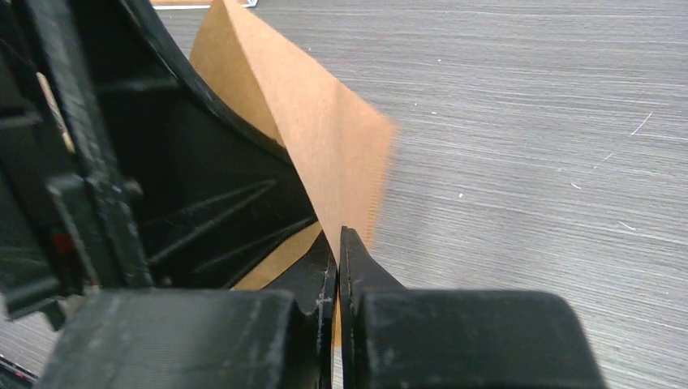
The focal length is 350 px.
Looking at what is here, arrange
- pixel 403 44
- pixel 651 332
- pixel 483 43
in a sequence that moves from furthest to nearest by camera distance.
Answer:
pixel 403 44 → pixel 483 43 → pixel 651 332

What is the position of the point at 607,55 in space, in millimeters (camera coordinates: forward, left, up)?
(332, -250, 135)

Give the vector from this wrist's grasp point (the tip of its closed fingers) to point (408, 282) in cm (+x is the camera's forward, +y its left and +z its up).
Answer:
(16.1, -5.8, -6.0)

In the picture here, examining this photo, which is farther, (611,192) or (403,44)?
(403,44)

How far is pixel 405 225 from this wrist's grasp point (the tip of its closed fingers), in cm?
18.8

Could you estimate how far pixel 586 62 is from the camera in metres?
0.335

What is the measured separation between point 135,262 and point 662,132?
0.394 meters

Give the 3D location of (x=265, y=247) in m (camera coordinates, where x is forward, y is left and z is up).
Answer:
(0.122, 0.028, -0.018)

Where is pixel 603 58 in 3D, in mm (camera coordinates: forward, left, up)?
(332, -246, 132)

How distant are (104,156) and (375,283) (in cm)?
6.5

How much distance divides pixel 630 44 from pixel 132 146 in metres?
0.427

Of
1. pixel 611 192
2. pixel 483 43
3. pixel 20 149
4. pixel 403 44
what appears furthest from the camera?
pixel 403 44

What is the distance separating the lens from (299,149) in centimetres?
11.7

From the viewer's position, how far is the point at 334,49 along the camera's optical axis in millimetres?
416

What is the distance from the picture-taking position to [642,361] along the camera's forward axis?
0.253 m

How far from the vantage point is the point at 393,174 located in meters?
0.347

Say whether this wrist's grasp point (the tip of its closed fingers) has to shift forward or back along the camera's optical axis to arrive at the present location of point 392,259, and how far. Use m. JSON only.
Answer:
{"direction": "forward", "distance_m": 0.171}

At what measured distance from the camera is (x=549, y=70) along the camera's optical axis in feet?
1.121

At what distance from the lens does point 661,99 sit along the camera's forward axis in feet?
1.009

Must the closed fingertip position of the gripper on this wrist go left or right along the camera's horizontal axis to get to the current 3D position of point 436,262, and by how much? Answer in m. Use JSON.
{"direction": "right", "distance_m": 0.083}

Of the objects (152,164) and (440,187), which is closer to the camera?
(152,164)

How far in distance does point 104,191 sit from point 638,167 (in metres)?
0.373

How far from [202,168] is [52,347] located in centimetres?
43.3

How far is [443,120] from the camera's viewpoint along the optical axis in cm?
35.2

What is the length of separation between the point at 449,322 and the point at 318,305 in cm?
3.9

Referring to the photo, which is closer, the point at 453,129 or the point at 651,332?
the point at 651,332

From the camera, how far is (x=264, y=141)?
0.111 m
